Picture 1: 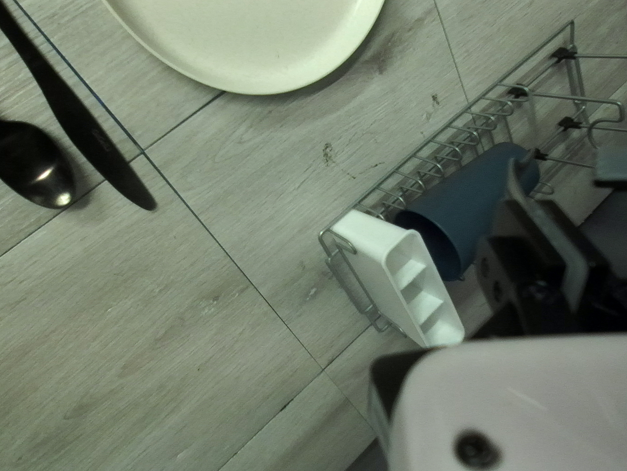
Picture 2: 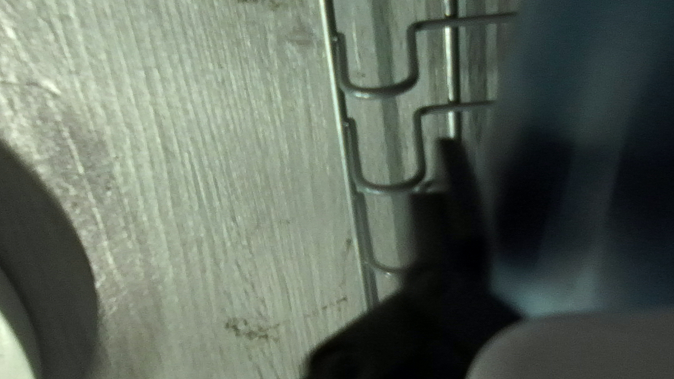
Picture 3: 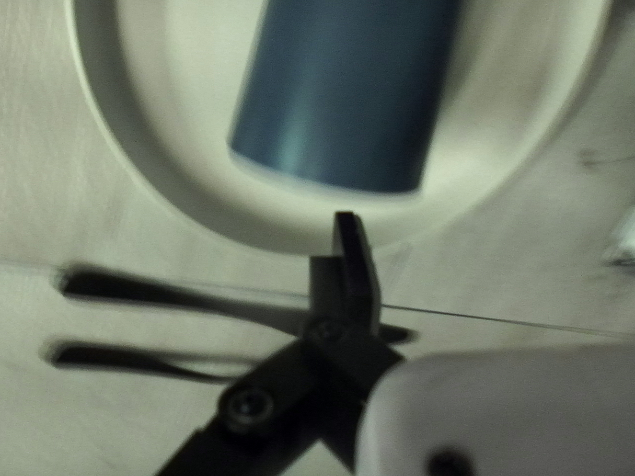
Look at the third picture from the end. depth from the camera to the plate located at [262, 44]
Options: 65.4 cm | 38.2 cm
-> 38.2 cm
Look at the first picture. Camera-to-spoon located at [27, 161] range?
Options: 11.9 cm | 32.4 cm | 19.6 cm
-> 32.4 cm
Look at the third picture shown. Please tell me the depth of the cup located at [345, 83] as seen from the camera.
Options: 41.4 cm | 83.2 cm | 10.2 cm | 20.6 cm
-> 20.6 cm
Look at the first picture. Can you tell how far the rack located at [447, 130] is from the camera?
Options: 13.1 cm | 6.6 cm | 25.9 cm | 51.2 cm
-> 51.2 cm
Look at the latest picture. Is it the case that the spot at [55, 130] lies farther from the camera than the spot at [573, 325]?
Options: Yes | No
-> No
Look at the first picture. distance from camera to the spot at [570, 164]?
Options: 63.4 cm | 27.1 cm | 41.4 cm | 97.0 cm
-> 63.4 cm
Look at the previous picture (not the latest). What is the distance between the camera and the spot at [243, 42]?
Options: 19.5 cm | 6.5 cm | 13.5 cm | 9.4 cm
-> 19.5 cm
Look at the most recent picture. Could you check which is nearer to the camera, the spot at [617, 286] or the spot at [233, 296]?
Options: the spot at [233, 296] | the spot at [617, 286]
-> the spot at [233, 296]
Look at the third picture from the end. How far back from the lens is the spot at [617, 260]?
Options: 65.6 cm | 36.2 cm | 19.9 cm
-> 65.6 cm
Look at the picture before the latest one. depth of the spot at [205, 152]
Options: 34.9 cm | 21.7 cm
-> 21.7 cm
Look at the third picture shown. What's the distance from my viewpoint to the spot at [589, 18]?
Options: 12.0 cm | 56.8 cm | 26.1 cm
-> 26.1 cm
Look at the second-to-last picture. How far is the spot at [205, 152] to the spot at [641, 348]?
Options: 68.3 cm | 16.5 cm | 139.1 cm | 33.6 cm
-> 16.5 cm
